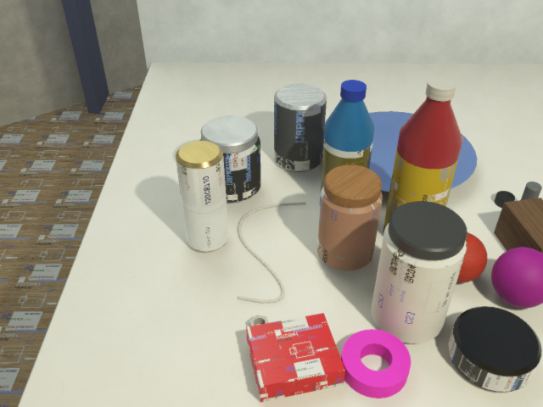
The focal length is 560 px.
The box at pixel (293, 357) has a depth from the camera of 54 cm.
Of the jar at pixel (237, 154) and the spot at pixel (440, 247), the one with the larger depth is the jar at pixel (237, 154).
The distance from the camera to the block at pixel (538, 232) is 64 cm.
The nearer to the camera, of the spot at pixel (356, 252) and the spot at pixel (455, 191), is the spot at pixel (356, 252).
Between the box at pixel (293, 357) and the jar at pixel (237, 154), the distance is 28 cm.
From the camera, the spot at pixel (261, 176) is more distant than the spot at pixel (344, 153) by 14 cm.
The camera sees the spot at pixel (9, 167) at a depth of 243 cm.
